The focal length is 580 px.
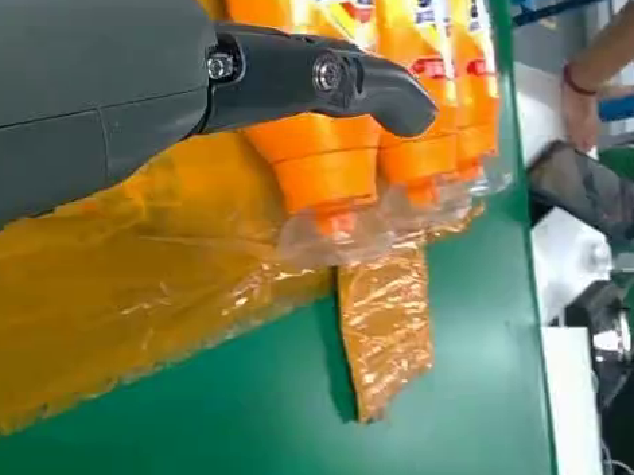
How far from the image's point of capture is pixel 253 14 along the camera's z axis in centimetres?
28.2

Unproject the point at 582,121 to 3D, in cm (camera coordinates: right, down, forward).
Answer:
(43.5, -19.0, 98.5)

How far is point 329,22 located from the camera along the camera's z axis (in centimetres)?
28.2

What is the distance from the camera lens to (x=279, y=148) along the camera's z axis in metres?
0.292

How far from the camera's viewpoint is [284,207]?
0.333 m

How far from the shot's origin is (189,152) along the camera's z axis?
276 mm

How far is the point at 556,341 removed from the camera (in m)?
0.746

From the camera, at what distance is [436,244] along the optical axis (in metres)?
0.508

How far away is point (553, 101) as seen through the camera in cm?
89.7

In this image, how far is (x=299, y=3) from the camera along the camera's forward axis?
0.276 metres
